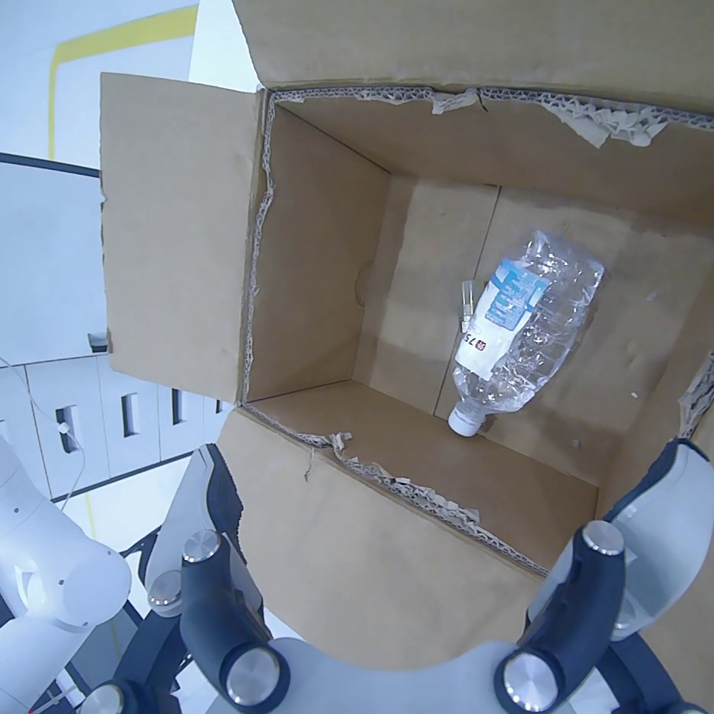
[request] The bottle, length end to end?
[reply] ~18.7 centimetres.
[request] Check whether the width of the bottle is under 10 centimetres. Reply YES or NO.
[reply] YES.
